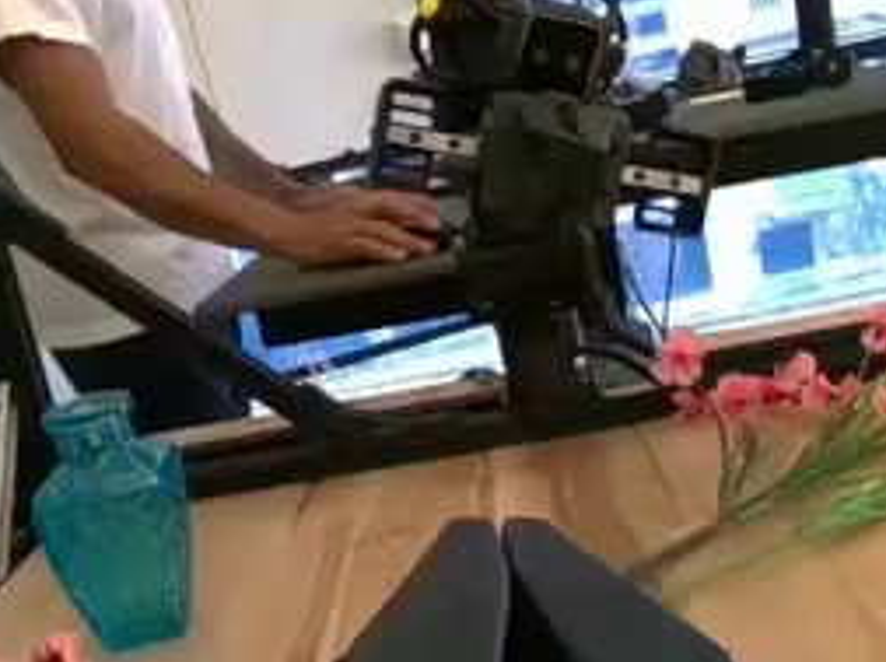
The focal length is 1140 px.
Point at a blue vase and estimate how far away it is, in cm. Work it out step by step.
Pixel: (113, 530)
Edges: (112, 394), (112, 649)
Apparent span = 649 − 394 = 255 px
Physical span ≈ 13.2 cm
Distance = focal length × physical span / apparent span = 1140 × 13.2 / 255 = 59.0 cm
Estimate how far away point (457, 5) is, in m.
0.644
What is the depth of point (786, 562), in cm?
53.9
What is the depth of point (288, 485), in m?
0.795
